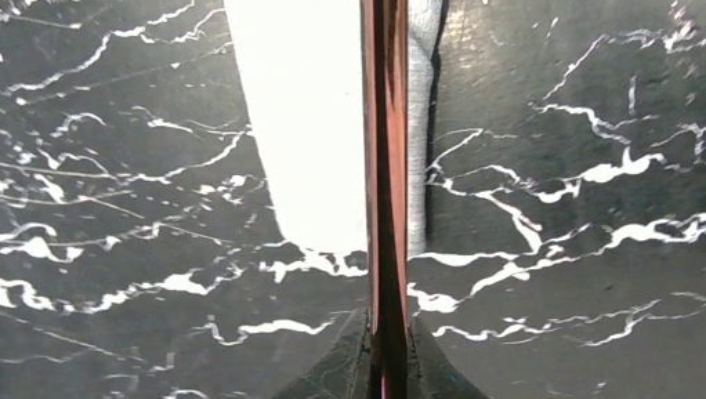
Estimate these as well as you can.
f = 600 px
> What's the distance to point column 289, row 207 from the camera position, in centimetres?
Roughly 31.1 centimetres from the viewpoint.
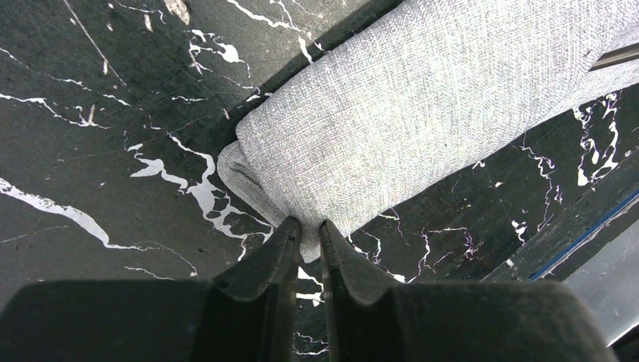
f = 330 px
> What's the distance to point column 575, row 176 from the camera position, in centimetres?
Roughly 25.8 centimetres from the viewpoint.
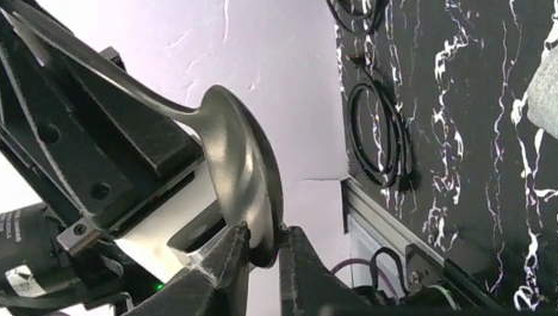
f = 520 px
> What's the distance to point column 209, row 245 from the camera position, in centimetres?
Roughly 22.9 centimetres from the viewpoint.
